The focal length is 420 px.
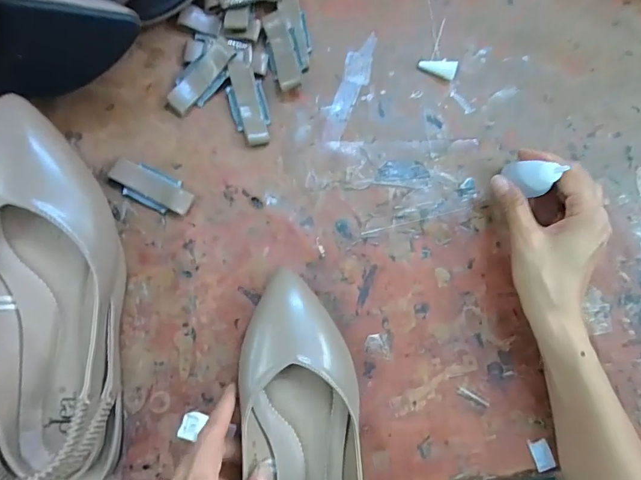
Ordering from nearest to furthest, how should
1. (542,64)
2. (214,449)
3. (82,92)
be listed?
(214,449)
(82,92)
(542,64)

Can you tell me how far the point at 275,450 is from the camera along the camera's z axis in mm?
307

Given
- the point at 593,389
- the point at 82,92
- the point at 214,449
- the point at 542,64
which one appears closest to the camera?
the point at 214,449

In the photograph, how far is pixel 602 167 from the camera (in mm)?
375

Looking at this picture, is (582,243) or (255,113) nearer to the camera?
(582,243)

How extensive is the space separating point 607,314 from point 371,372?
211 mm

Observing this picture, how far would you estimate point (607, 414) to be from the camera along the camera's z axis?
0.955ft

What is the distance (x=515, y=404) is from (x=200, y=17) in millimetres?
410

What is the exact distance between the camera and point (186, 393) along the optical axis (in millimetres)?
320

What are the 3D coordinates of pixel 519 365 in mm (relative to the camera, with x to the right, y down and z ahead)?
(165, 104, 345)

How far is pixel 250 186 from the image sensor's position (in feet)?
1.117

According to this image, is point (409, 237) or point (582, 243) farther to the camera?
point (409, 237)

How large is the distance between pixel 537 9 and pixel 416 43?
0.126 metres

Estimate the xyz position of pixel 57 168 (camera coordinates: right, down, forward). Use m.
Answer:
(-0.167, -0.045, 0.268)

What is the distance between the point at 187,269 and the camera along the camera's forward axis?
1.081 ft

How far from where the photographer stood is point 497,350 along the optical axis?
1.141ft

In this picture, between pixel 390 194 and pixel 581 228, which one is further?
pixel 390 194

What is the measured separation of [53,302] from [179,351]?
93mm

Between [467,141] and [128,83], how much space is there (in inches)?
11.37

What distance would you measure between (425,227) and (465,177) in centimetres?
5.8

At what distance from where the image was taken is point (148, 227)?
33.0cm

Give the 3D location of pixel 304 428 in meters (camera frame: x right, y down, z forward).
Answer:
(-0.012, 0.141, 0.314)

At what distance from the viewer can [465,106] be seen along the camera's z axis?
0.371 m
